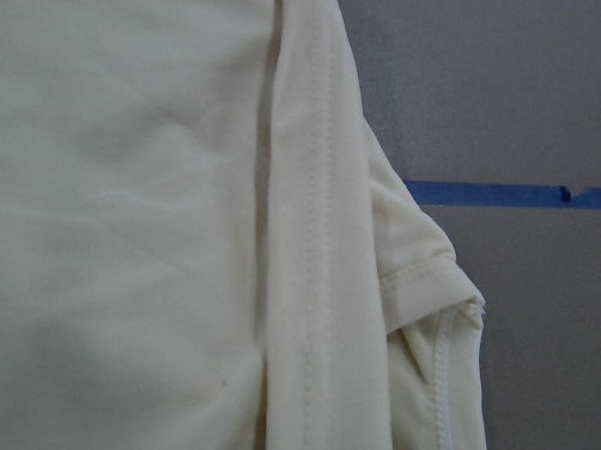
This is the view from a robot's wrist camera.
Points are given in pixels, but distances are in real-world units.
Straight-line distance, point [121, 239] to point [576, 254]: 17.0cm.
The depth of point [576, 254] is 21.4cm.
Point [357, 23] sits 24.3cm from the camera.
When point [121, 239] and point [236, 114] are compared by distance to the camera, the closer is point [121, 239].
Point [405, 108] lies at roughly 22.9cm from the camera.
